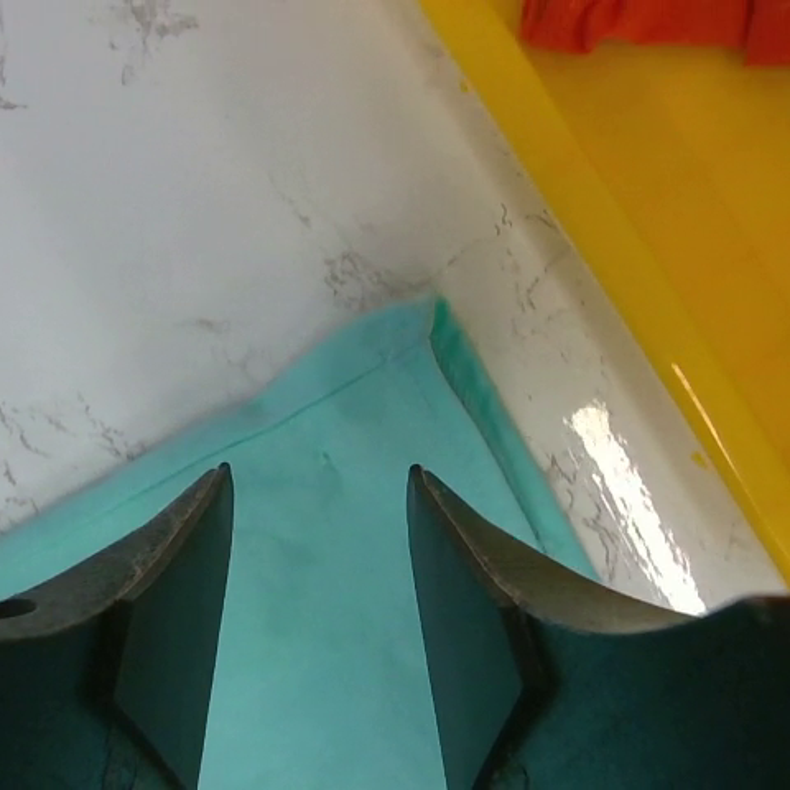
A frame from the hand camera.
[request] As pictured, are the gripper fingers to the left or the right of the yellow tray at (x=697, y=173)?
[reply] Left.
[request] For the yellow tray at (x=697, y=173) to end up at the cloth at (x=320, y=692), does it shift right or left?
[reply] Left.
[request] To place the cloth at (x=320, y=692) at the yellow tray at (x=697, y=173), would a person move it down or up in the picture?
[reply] Up.
